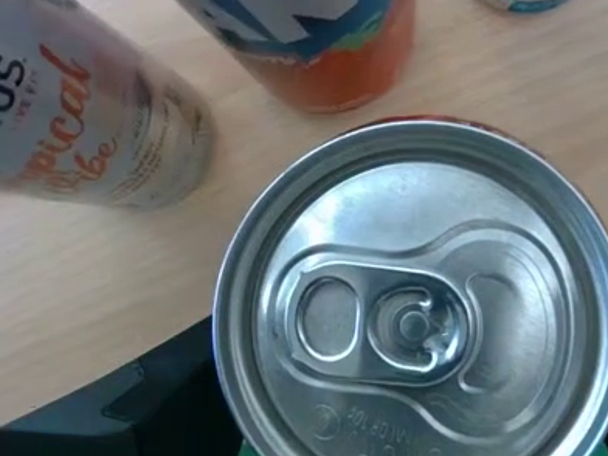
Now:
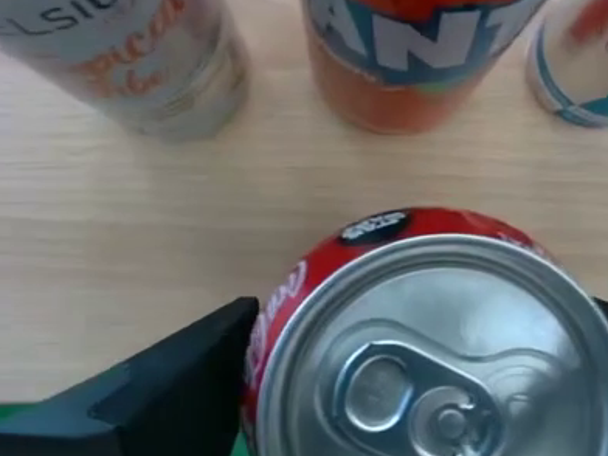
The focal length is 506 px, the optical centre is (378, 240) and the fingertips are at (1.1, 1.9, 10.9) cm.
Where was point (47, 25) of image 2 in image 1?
out of view
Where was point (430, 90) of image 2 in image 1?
[356, 45]
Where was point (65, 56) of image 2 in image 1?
[6, 167]
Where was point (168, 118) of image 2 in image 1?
[144, 183]
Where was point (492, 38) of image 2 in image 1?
out of view
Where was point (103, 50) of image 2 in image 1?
[34, 147]
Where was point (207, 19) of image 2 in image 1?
[123, 77]
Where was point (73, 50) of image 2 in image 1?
[8, 159]
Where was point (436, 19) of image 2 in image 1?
out of view
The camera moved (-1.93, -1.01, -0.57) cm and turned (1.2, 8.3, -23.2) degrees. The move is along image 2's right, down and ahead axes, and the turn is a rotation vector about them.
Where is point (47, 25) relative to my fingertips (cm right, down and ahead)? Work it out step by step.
Same point in image 1: out of view, so can't triangulate
Depth by eye ≈ 9.4 cm
Right of the camera = (x - centre x) · depth / focal length = (47 - 378) · 9.4 / 506 = -6.1 cm
Down from the camera = (y - centre y) · depth / focal length = (25 - 240) · 9.4 / 506 = -4.0 cm
From the fingertips = (right, down, depth) - fingertips = (-6.1, -4.0, 9.4) - (1.1, 1.9, 10.9) = (-7.2, -5.9, -1.5) cm
Between the fingers? no
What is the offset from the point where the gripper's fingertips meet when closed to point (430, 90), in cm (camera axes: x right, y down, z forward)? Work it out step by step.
Same point in image 1: (356, 45)
Lens distortion: small
Without the rotation = (356, 45) rotated by (-1.2, -8.3, 23.2) degrees = (361, 48)
Parallax in x = 361 - 430 = -69 px
Pixels from centre = 361 - 378 = -17 px
Depth = (focal length · move right - pixels from centre · move ahead) / parallax = (506 · (-1.93) - (-17) · (-0.57)) / (-69) = (-976.58 - 9.69) / (-69) = -986.27 / (-69) = 14.3 cm
Right of the camera = (x - centre x) · depth / focal length = (430 - 378) · 14.3 / 506 = 1.5 cm
Down from the camera = (y - centre y) · depth / focal length = (90 - 240) · 14.3 / 506 = -4.2 cm
From the fingertips = (right, down, depth) - fingertips = (1.5, -4.2, 14.3) - (1.1, 1.9, 10.9) = (0.4, -6.1, 3.4) cm
Between the fingers? no
